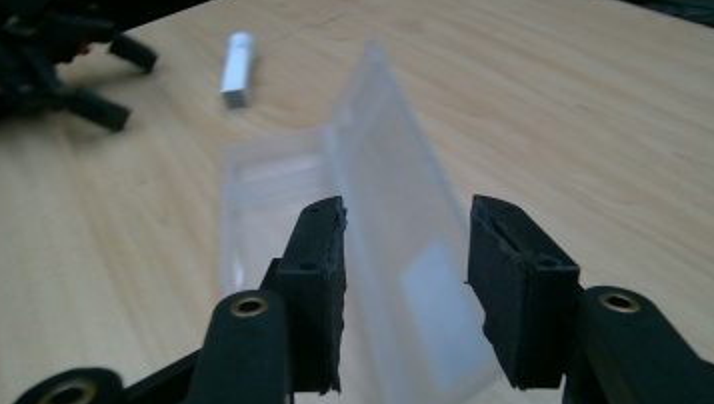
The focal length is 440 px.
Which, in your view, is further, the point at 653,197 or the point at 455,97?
the point at 455,97

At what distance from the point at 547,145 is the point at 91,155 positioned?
1.137 feet

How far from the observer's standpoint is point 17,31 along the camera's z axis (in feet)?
1.07

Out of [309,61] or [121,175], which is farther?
[309,61]

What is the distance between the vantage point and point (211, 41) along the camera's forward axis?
0.46 m

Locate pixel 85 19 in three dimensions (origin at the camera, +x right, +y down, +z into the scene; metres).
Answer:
(-0.229, -0.154, 0.371)

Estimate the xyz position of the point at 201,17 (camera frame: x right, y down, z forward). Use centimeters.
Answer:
(-18.0, -21.4, 50.6)

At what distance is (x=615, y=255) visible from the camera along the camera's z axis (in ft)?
0.78

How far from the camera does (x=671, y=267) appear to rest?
0.747 feet

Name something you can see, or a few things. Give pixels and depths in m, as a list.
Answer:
- white cap (239,69): 0.374 m

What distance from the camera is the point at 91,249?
11.00 inches

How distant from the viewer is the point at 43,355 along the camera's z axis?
23.2cm

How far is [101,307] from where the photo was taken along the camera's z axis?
0.25 meters

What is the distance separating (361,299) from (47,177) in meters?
0.27

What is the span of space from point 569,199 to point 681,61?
20.1 cm

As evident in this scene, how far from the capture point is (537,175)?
28.4cm

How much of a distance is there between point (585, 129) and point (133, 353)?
1.053ft

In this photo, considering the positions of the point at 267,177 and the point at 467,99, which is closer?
the point at 267,177
